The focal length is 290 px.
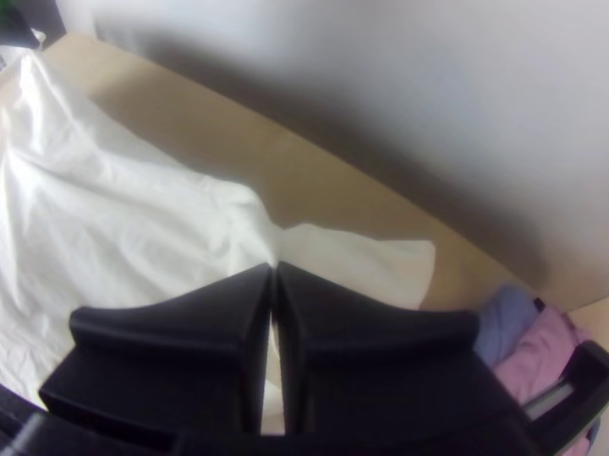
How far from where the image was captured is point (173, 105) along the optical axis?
332mm

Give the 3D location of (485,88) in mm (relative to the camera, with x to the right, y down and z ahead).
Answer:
(264, -187, 320)

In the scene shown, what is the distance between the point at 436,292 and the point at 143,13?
2.902 ft

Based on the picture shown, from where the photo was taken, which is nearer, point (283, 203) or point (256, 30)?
point (283, 203)

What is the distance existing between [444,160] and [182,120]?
1.383 ft

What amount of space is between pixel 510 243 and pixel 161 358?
648mm

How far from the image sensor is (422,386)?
3.7cm

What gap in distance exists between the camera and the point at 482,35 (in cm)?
26.3

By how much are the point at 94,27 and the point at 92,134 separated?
35.90 inches

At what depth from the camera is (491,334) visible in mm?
235

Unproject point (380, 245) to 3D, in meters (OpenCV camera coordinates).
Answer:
(0.073, 0.018, 0.274)

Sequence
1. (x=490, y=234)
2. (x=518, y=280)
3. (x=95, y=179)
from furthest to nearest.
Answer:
(x=490, y=234)
(x=518, y=280)
(x=95, y=179)

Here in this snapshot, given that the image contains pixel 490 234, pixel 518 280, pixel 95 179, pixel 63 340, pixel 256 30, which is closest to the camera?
pixel 63 340

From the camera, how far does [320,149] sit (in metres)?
0.339

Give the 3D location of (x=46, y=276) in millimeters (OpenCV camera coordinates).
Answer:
(-274, 64, 219)

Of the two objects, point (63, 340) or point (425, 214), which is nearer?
point (63, 340)

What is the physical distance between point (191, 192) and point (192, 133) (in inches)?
3.50

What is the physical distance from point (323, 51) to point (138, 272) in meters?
0.425

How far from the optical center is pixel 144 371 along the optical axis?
36 mm

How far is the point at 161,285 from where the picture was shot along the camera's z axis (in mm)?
247

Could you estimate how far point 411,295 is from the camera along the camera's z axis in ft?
0.890

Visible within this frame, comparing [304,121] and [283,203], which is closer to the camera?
[283,203]

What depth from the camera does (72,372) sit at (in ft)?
0.098
